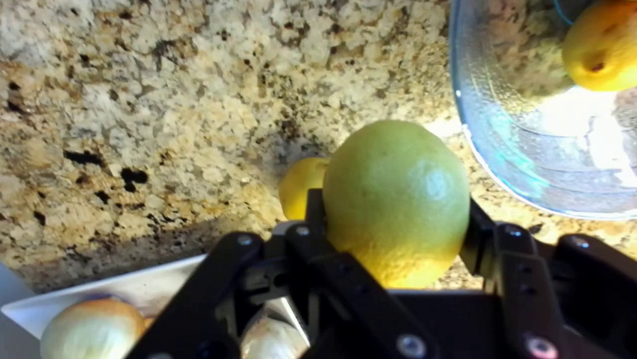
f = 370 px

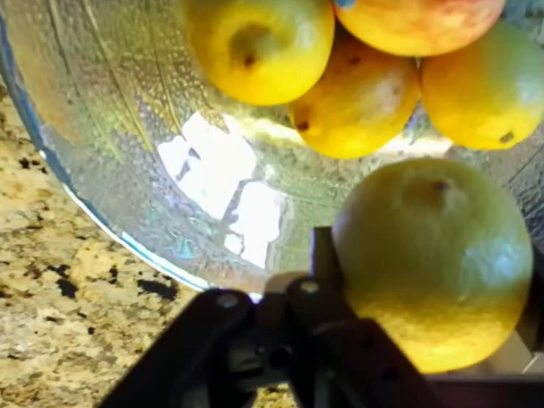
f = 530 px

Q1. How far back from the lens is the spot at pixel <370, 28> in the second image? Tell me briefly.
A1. 200mm, roughly.

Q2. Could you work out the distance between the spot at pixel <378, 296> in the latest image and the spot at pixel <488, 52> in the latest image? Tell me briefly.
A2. About 152mm apart.

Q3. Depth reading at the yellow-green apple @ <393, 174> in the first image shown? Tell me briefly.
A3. Its depth is about 123mm.

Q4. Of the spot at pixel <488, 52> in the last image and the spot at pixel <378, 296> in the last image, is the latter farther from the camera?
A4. No

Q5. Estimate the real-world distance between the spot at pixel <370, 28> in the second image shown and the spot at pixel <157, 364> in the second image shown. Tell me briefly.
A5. Somewhere around 152mm.

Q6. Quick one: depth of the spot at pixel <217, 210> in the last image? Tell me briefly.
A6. Estimated at 279mm.

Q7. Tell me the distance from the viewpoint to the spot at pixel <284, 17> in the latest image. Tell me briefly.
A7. 191mm from the camera.

